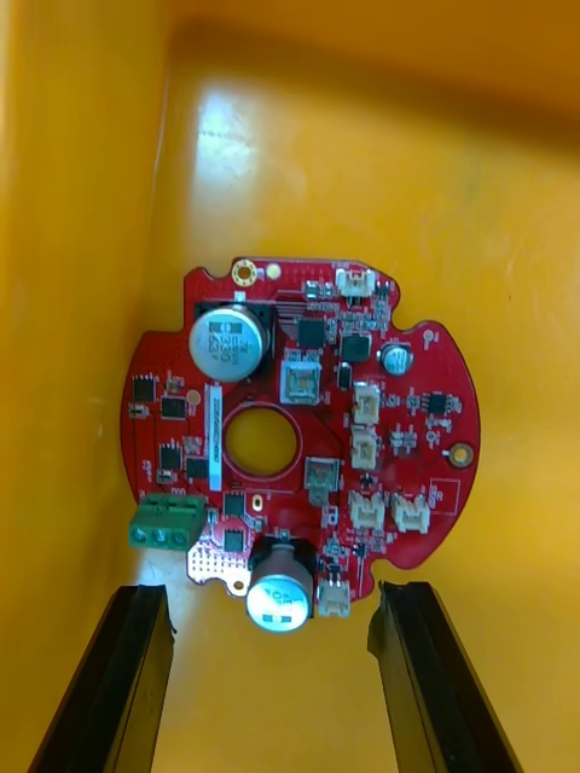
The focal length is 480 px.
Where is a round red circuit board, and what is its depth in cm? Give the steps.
Pixel: (302, 435)
Endpoints: (192, 579), (398, 289)
Span in the image = √((398 − 192)² + (579 − 289)²) = 356 px
Actual span ≈ 9.5 cm
Depth = focal length × actual span ÷ span in the image = 480 × 9.5 ÷ 356 = 12.8 cm
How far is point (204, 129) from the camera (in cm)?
11.2
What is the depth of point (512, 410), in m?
0.132
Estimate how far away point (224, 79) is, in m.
0.110
